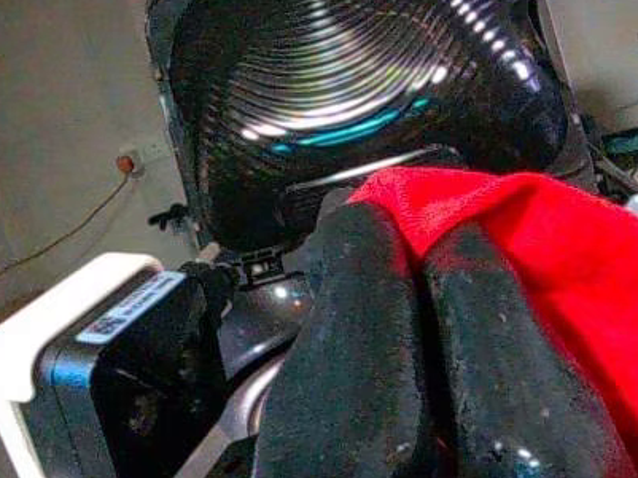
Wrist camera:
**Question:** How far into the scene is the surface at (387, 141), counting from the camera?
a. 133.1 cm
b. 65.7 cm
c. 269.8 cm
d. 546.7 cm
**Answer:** b.

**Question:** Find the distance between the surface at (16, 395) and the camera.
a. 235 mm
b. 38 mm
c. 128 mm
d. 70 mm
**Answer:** c.

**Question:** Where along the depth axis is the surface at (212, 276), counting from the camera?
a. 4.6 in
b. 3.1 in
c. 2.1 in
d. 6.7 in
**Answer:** d.

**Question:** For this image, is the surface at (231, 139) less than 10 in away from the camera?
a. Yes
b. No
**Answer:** b.

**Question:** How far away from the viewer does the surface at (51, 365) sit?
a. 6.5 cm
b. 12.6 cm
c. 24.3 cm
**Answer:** b.

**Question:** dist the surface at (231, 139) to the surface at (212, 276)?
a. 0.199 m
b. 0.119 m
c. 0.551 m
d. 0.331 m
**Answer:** c.

